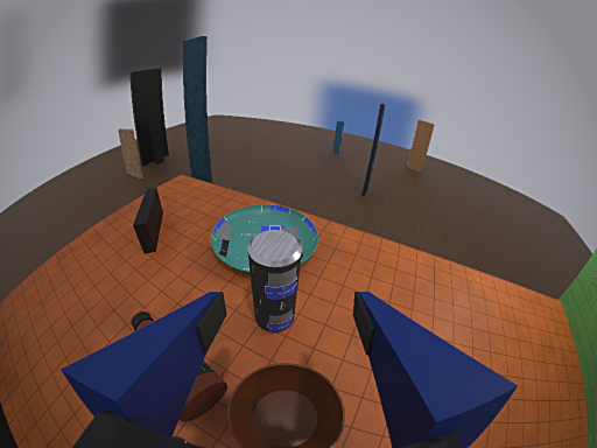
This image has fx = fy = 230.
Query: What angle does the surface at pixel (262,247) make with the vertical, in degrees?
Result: roughly 90 deg
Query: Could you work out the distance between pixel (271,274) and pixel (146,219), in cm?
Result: roughly 27.8 cm
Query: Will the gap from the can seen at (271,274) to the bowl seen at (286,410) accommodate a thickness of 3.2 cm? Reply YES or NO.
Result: YES
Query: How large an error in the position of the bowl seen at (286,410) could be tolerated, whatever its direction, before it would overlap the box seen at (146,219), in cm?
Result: roughly 29.5 cm
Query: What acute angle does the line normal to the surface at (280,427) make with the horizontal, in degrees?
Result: roughly 90 deg
